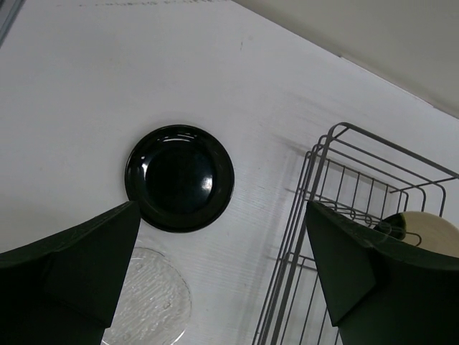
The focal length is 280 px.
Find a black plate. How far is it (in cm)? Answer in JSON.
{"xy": [179, 174], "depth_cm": 39.7}
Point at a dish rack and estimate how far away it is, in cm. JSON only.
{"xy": [367, 177], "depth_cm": 49.4}
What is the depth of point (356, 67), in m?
0.509
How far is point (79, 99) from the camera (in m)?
0.378
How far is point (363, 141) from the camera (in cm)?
49.8
